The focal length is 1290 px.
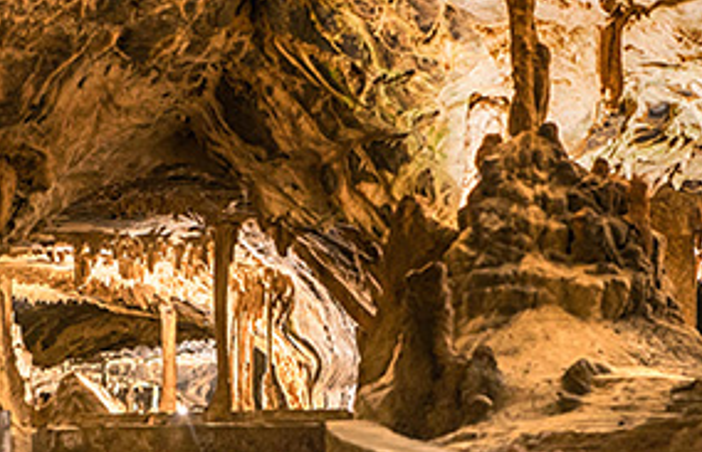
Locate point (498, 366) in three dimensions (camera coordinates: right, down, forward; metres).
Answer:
(0.56, 0.54, 5.03)

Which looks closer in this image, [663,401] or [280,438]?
[663,401]

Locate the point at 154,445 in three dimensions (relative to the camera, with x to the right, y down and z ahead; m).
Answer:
(-1.15, 1.29, 7.47)

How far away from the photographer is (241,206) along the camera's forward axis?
13.9 meters

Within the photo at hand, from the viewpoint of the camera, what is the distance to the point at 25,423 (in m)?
15.5

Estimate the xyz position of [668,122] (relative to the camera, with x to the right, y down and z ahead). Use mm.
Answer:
(2716, -877, 11742)

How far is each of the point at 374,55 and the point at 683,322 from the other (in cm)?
497

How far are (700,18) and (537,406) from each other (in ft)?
16.0

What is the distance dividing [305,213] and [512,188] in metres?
7.04

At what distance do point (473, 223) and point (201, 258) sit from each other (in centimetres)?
1080

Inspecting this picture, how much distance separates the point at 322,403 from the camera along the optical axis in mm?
16638

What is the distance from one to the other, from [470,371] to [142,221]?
10264mm

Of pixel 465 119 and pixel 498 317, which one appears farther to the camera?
pixel 465 119

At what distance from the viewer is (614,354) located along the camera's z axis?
5.30 m

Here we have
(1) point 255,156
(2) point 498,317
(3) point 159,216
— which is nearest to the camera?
(2) point 498,317

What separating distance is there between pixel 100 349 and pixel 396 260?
1280 cm

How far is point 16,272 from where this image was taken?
17.2m

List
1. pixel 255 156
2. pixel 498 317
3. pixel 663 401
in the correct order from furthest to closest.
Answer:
1. pixel 255 156
2. pixel 498 317
3. pixel 663 401

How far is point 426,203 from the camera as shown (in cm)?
1142

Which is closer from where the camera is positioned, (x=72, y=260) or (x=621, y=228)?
(x=621, y=228)

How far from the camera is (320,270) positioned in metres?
14.3

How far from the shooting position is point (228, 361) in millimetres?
12639

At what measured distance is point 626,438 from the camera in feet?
13.1
